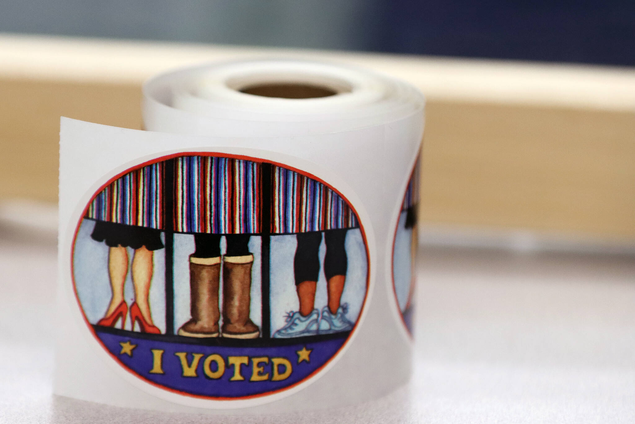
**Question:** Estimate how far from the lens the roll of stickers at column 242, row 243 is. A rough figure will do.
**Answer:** 236 millimetres.

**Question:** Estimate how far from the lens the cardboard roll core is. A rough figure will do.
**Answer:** 273 millimetres.

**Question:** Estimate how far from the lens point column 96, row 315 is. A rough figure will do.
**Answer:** 245 millimetres.

